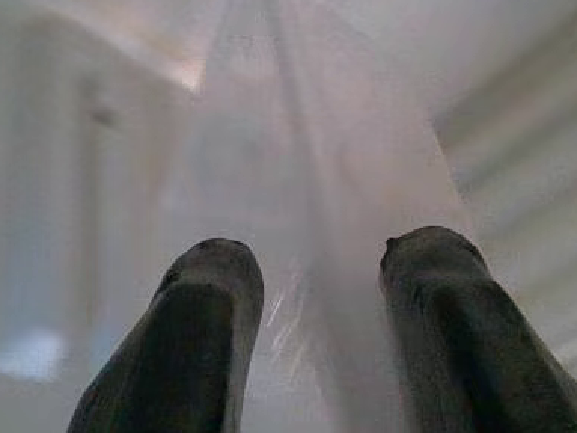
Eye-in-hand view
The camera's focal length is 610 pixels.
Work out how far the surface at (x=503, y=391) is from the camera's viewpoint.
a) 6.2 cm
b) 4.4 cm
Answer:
a
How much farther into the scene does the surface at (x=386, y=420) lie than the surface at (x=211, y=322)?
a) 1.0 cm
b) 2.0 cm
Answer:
b
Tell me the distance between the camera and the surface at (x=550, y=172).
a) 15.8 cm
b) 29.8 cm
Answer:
b
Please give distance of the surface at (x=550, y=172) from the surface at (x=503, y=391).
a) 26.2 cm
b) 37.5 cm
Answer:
a
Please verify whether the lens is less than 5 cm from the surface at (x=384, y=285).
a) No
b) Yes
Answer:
a
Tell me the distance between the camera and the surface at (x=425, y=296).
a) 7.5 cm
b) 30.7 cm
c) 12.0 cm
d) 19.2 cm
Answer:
a
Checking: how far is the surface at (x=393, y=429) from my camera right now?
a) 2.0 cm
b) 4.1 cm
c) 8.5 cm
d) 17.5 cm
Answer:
c
